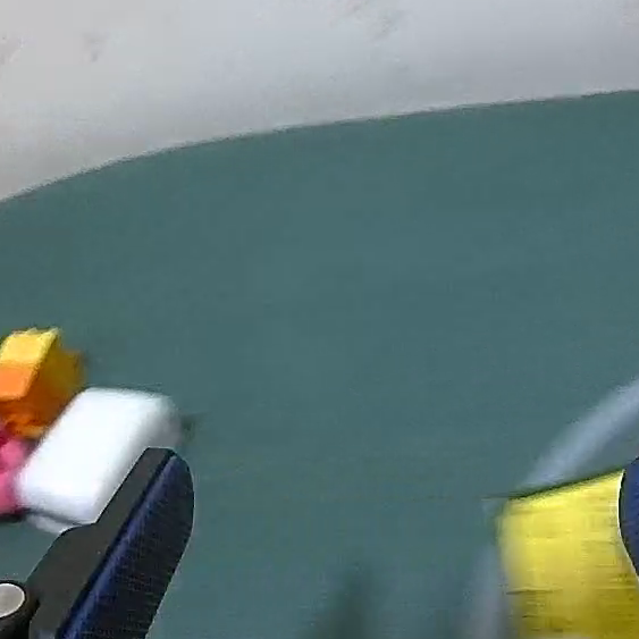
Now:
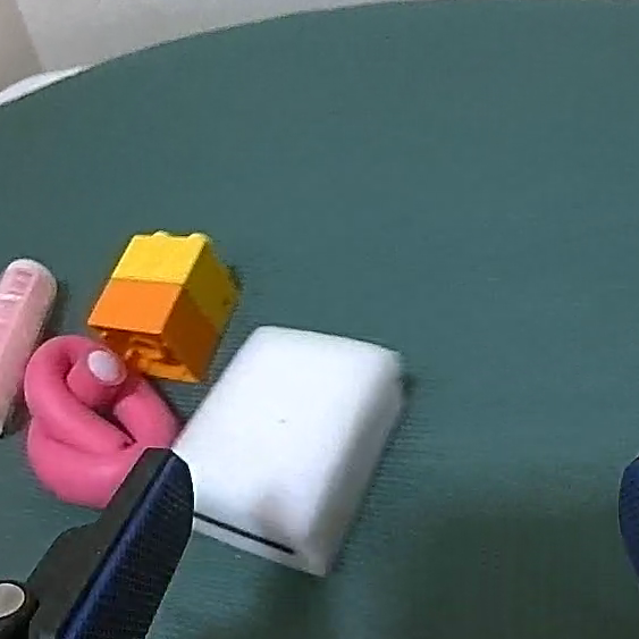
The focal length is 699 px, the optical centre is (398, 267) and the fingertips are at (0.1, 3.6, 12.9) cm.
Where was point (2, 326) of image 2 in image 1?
out of view
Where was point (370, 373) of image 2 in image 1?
[147, 415]
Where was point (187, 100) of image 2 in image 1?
[59, 230]
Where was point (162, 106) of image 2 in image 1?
[41, 235]
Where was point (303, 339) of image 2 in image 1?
[108, 394]
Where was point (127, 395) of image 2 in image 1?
[4, 444]
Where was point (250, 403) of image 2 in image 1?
[70, 438]
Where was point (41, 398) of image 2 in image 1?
out of view
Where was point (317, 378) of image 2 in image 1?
[111, 421]
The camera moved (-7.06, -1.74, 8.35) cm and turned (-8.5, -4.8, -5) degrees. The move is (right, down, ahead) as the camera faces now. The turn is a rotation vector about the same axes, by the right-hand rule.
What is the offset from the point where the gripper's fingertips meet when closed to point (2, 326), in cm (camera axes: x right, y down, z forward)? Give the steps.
Same point in image 1: out of view, so can't triangulate
Depth by eye ≈ 22.7 cm
Right of the camera ≈ -14.6 cm
Down from the camera ≈ 2.2 cm
From the fingertips = (right, down, depth) - fingertips = (-14.6, 2.2, 22.7) - (0.1, 3.6, 12.9) = (-14.7, -1.4, 9.8) cm
Between the fingers? no
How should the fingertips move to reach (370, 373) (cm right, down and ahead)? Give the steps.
Same point in image 1: (147, 415)
Lens distortion: too large to triangulate
Depth by eye ≈ 18.0 cm
Right of the camera = (x - centre x) × depth / focal length = (370 - 398) × 18.0 / 699 = -0.7 cm
Down from the camera = (y - centre y) × depth / focal length = (373 - 267) × 18.0 / 699 = 2.7 cm
From the fingertips = (right, down, depth) - fingertips = (-0.7, 2.7, 18.0) - (0.1, 3.6, 12.9) = (-0.8, -0.9, 5.1) cm
Between the fingers? no
